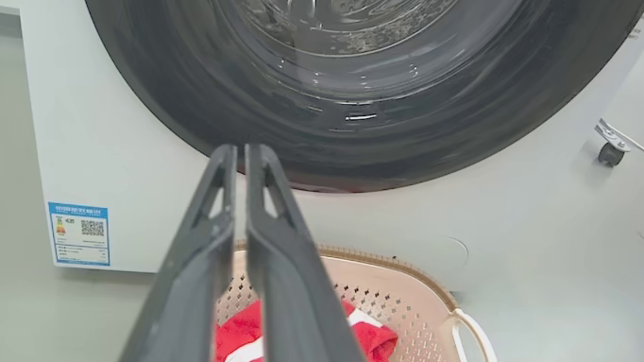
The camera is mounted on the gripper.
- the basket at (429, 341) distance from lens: 552 mm
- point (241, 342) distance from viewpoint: 511 mm
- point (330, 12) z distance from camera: 438 mm
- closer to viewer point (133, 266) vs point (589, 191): Point (133, 266)
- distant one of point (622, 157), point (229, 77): Point (622, 157)
